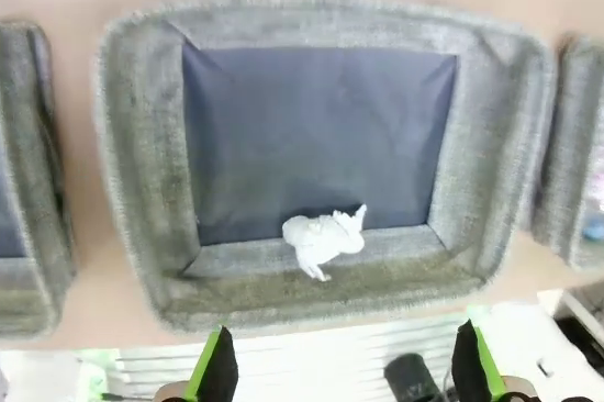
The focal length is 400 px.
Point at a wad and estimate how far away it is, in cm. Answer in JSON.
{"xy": [324, 239], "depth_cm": 30.7}
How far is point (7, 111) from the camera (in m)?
0.17
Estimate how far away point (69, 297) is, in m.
0.32
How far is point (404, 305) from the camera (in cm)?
31.3
